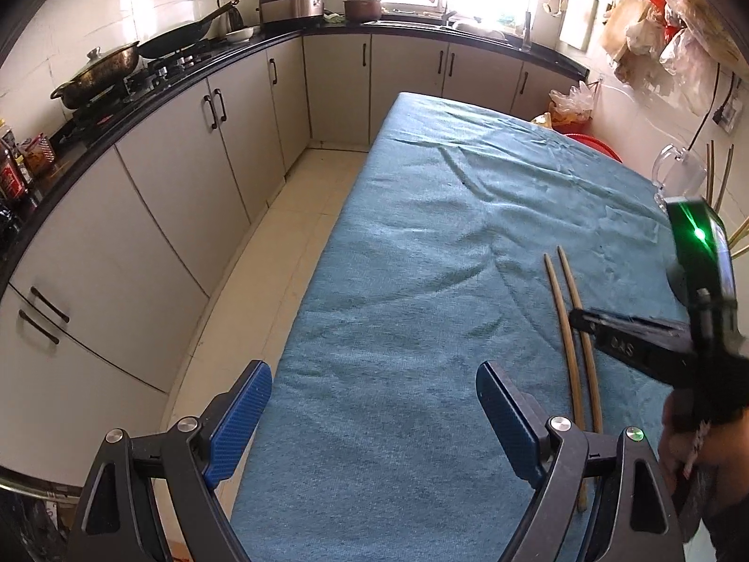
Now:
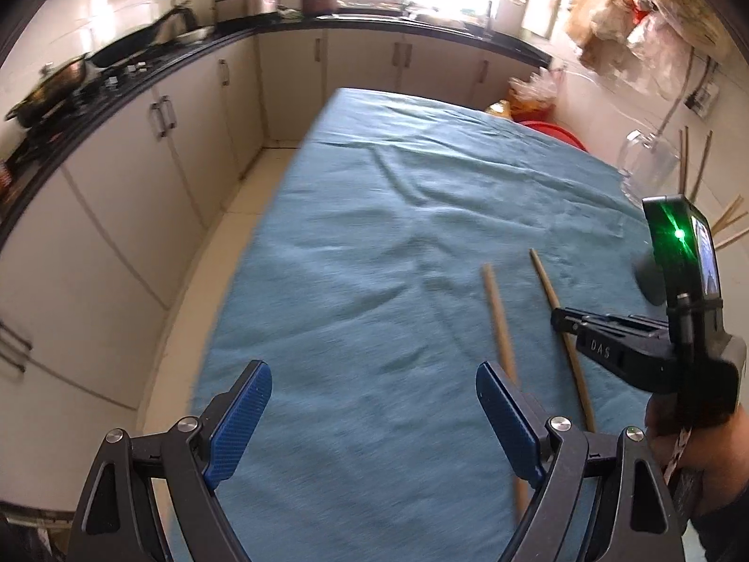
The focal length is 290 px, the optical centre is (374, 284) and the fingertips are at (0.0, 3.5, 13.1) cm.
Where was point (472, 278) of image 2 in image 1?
[536, 265]
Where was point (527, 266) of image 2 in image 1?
[579, 259]
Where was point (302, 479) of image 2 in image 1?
[395, 435]
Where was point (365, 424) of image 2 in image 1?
[453, 382]
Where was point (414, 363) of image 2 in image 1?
[492, 332]
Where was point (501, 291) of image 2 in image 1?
[560, 278]
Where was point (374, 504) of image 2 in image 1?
[461, 458]
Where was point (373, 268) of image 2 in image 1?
[454, 249]
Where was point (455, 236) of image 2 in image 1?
[519, 229]
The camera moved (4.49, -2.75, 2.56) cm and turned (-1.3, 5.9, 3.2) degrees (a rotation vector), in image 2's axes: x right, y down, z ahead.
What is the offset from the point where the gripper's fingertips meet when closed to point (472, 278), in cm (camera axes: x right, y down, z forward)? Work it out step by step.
Same point in image 1: (536, 265)
Lens distortion: too large to triangulate
Depth ≈ 23.9 cm
Right of the camera ≈ 8.4 cm
Down from the camera ≈ -0.5 cm
Offset = (right, down, depth) − fingertips = (8.4, -0.5, 23.9) − (0.0, 3.5, 13.1) = (8.4, -4.0, 10.8) cm
Between the fingers? no
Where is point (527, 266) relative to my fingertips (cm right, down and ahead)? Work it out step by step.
Same point in image 1: (579, 259)
Lens distortion: too large to triangulate
Depth ≈ 25.6 cm
Right of the camera ≈ 15.0 cm
Down from the camera ≈ -1.8 cm
Offset = (right, down, depth) − fingertips = (15.0, -1.8, 25.6) − (0.0, 3.5, 13.1) = (15.0, -5.3, 12.5) cm
Between the fingers? no
